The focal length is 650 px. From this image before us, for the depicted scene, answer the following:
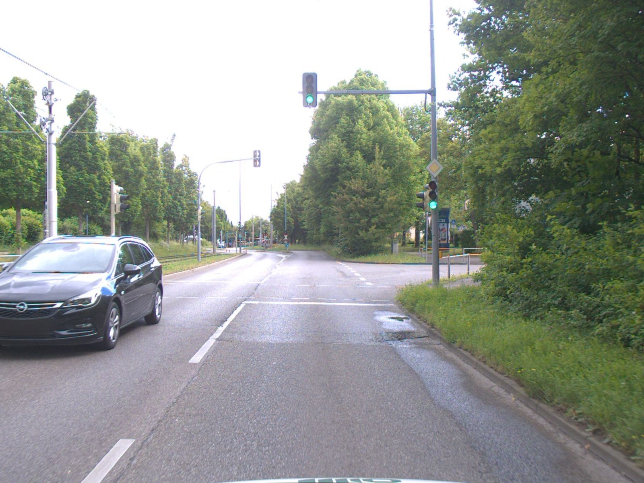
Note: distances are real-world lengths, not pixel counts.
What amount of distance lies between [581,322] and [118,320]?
20.7ft

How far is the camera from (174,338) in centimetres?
980

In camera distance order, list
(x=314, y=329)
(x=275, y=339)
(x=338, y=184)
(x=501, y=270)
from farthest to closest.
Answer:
(x=338, y=184)
(x=501, y=270)
(x=314, y=329)
(x=275, y=339)

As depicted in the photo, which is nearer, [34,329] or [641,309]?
[641,309]

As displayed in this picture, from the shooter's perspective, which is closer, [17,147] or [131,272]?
[131,272]

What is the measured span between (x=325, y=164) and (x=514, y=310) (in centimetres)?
4574

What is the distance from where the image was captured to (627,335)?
681 cm

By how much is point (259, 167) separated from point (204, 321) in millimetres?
27583

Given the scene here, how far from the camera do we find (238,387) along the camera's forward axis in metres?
6.84

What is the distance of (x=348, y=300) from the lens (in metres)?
16.5

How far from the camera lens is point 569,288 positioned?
9.54 meters

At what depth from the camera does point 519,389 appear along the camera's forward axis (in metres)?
6.51

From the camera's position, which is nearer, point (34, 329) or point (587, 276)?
point (34, 329)

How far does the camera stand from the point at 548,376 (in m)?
6.12

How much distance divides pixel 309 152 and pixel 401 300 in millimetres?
49477

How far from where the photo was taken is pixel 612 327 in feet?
23.2

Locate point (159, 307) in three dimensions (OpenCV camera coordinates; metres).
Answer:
(-2.88, 1.12, 11.54)

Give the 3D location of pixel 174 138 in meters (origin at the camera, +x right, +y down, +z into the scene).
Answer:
(-17.37, -11.59, 76.33)

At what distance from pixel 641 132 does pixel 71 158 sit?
131 feet

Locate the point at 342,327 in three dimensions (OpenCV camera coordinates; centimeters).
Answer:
(35, 142, 1120)

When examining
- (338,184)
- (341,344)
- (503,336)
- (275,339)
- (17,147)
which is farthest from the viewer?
(338,184)

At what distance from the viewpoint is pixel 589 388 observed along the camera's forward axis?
5.69 m

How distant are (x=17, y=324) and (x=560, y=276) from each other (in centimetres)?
783
